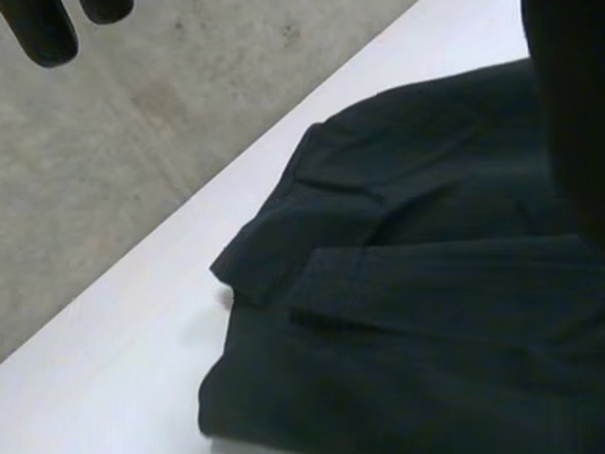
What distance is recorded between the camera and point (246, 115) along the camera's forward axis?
690mm

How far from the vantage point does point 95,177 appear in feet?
1.993

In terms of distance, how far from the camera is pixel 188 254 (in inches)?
21.26

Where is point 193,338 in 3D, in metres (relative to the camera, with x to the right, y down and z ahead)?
(-0.074, 0.074, 0.422)

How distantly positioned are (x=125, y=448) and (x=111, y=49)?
15.52 inches

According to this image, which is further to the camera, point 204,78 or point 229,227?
point 204,78

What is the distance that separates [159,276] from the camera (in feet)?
1.764

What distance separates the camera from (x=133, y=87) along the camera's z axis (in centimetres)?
61.5

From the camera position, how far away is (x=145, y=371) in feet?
1.379

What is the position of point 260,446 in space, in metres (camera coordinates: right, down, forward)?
(-0.021, 0.106, 0.307)

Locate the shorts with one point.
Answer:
(449, 333)

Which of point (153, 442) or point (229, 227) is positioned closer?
point (153, 442)

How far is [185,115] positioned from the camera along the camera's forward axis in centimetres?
65.0

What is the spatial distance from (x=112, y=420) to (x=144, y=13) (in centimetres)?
40.4

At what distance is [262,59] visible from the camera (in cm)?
69.0

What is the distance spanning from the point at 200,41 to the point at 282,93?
11.5 centimetres

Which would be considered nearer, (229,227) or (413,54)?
(229,227)
